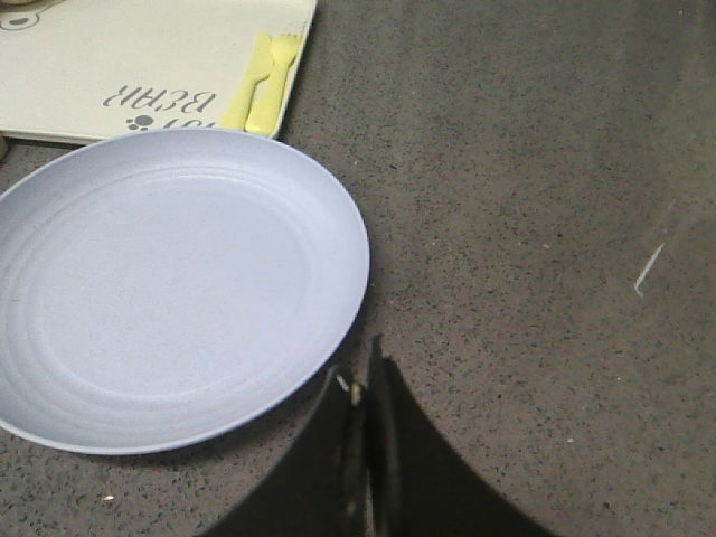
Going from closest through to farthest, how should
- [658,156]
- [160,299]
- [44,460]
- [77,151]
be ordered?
[44,460], [160,299], [77,151], [658,156]

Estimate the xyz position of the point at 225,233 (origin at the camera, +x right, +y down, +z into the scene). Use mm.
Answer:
(-83, -14, 356)

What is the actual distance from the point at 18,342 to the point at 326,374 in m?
0.166

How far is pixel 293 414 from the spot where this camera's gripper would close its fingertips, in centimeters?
17.6

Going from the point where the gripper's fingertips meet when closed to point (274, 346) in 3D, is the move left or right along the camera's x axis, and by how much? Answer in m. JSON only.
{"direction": "left", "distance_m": 0.047}

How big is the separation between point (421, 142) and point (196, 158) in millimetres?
167

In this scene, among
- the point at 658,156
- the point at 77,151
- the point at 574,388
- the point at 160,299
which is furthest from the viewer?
the point at 658,156

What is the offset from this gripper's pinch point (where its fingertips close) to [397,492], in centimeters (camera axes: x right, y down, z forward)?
(0.2, -0.2, -4.7)

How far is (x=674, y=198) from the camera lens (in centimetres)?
39.4

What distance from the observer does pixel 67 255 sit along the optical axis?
339 millimetres

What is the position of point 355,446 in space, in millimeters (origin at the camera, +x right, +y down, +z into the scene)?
(0, 30, 85)

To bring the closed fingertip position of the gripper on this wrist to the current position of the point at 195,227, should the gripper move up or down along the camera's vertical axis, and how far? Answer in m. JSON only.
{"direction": "up", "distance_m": 0.050}

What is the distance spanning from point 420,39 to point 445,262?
272 millimetres

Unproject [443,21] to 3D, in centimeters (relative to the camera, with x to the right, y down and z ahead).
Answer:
(8.8, -23.0, 54.7)

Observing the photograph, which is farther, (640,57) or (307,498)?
(640,57)

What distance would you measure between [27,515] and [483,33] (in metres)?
0.515

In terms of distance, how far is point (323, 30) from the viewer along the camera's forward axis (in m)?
0.525

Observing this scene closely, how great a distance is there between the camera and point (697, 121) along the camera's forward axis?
17.94 inches

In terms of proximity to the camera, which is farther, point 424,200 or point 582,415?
point 424,200

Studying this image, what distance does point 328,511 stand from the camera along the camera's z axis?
0.065m

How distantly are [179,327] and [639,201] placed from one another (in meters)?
0.318

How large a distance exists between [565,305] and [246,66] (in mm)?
330

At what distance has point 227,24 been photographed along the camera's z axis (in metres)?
0.524

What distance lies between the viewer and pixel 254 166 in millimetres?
376

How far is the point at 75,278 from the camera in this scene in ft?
1.083

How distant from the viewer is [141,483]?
0.848 ft

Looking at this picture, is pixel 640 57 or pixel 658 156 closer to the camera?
pixel 658 156
